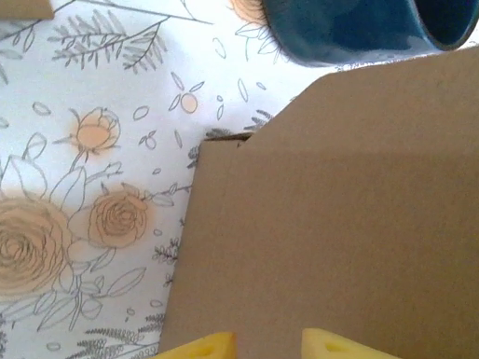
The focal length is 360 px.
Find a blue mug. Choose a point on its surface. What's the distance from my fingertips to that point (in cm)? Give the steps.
Where the fingertips would meet: pixel (270, 348), depth ≈ 9.4 cm
Blue mug: pixel (321, 27), depth ≈ 18.0 cm
Ahead = object depth - fingertip depth = 18.0 - 9.4 = 8.6 cm
Right of the fingertips ≈ 2.7 cm
Down from the fingertips ≈ -12.8 cm
Total distance = √(ahead² + right² + down²) = √(8.6² + 2.7² + (-12.8)²) = 15.7 cm
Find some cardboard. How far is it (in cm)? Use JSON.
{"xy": [385, 218], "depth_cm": 10.1}
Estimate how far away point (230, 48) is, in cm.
18.9
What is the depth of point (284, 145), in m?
0.139
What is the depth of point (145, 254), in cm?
17.6
